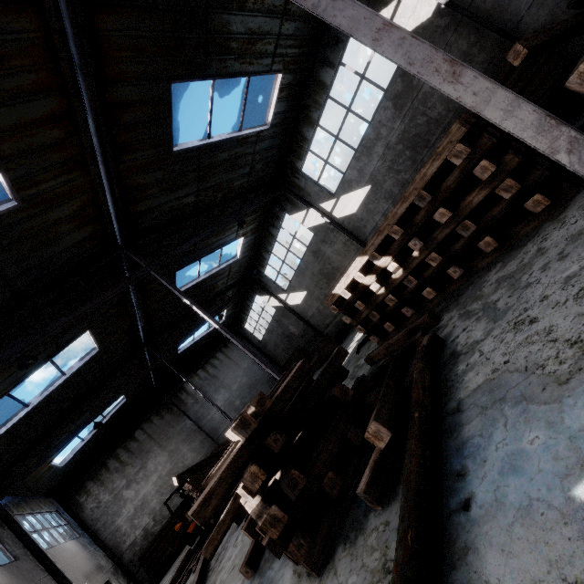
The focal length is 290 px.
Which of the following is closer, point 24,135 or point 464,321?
point 464,321

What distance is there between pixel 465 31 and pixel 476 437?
10.7m

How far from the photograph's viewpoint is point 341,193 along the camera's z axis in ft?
43.2

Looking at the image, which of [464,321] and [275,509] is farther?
[464,321]

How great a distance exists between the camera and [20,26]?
15.9ft

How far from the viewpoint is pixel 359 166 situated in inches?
473

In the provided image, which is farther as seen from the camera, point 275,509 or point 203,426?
point 203,426

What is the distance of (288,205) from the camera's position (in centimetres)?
1528

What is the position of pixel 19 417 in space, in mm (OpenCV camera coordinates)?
(-9875, 4549, 10586)

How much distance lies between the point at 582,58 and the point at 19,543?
19.2m

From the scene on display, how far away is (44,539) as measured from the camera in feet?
41.7

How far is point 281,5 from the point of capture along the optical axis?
8.34 meters

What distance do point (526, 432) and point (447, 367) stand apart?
1.85 meters

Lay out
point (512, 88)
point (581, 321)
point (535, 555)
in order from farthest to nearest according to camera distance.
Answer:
point (512, 88)
point (581, 321)
point (535, 555)

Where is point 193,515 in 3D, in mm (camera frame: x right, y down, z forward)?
(-1172, 2665, 3488)

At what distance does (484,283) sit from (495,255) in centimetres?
71

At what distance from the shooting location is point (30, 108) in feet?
18.4

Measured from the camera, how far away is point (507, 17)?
7609 millimetres

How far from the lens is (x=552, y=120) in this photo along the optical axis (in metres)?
2.62

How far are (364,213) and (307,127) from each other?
437 centimetres

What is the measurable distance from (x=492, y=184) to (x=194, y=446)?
76.4ft

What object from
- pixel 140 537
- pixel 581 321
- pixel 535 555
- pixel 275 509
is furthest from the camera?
pixel 140 537

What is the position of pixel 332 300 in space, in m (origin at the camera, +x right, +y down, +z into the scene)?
(1.17, 0.25, 8.39)
